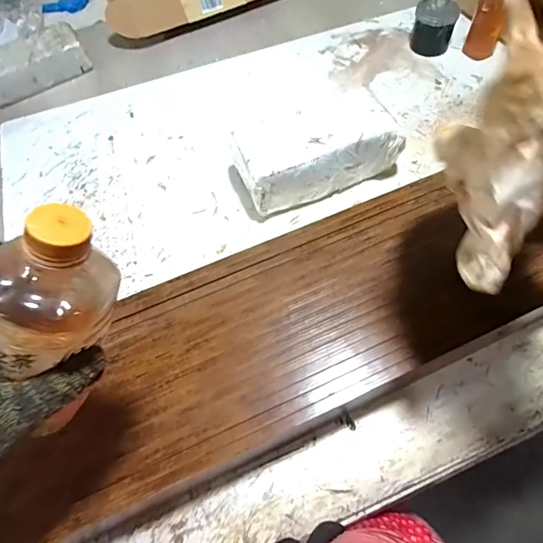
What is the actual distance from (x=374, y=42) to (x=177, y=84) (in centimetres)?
42.2

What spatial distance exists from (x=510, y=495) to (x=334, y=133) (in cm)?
115.3

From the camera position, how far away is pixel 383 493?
1.439 feet

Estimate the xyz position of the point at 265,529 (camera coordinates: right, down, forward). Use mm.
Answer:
(-5, 269, 434)

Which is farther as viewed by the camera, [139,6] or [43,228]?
[139,6]

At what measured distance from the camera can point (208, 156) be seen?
0.718m

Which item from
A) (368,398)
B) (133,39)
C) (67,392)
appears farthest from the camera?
(133,39)

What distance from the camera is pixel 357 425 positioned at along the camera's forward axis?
47.4 cm

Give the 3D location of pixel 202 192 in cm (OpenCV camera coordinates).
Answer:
(-11.4, -13.1, 67.1)

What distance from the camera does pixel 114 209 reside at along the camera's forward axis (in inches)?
26.65

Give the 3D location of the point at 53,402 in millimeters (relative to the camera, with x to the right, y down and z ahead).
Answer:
(-127, 77, 246)

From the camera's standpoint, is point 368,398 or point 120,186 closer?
point 368,398

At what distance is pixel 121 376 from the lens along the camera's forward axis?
44.1cm

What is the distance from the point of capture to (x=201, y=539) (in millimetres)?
436

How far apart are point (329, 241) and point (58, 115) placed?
2.070ft

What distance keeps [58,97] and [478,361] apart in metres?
0.912

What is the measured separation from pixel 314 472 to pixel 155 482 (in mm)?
171

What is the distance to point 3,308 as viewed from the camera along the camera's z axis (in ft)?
0.691

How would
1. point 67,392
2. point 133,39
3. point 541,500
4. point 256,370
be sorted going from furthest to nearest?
point 541,500 → point 133,39 → point 256,370 → point 67,392

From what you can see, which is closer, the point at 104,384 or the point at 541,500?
the point at 104,384

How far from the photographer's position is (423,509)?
1.230 m

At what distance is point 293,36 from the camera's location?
0.892 metres

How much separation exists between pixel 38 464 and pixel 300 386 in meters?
0.263
